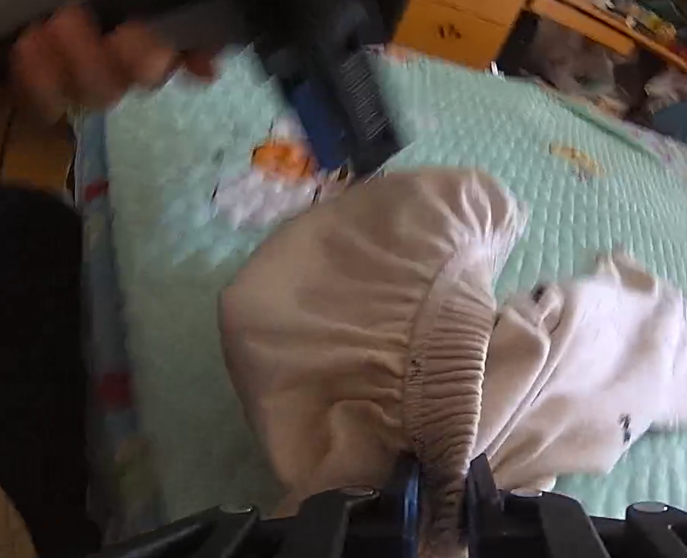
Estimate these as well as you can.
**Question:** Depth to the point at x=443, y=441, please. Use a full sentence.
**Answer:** The depth of the point at x=443, y=441 is 128 mm.

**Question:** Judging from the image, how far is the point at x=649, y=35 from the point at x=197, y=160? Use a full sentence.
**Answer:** A string stretched from the point at x=649, y=35 to the point at x=197, y=160 would measure 2272 mm.

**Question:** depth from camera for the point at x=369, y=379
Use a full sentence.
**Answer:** The distance between the lens and the point at x=369, y=379 is 149 mm.

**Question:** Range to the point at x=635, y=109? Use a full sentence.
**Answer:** The camera's distance to the point at x=635, y=109 comes out to 2249 mm.

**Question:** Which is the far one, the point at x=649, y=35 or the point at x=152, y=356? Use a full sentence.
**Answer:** Given the point at x=649, y=35 and the point at x=152, y=356, the farther one from the lens is the point at x=649, y=35.

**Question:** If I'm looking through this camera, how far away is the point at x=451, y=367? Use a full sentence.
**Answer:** Measured from the camera, the point at x=451, y=367 is 136 mm away.

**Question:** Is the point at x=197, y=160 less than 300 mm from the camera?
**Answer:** no

